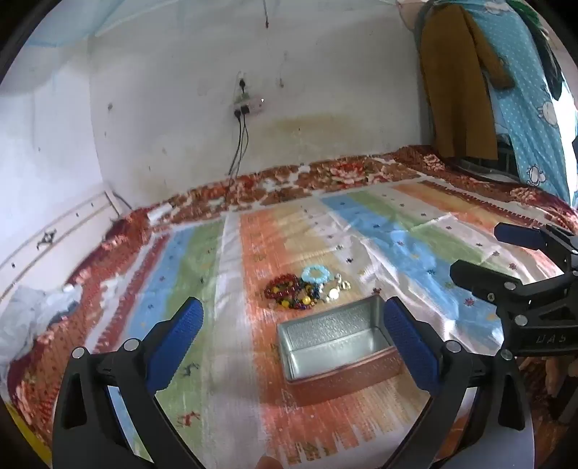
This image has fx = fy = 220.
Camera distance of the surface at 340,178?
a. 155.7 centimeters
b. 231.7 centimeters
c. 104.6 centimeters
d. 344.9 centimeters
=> c. 104.6 centimeters
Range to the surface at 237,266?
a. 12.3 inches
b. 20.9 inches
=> b. 20.9 inches
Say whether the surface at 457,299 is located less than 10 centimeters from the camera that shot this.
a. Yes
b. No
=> b. No
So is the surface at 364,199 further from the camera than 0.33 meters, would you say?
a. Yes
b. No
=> a. Yes
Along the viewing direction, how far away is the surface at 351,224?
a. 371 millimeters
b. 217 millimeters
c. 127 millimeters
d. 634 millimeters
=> d. 634 millimeters
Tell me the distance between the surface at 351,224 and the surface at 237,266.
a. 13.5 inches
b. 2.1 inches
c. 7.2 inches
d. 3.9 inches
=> a. 13.5 inches
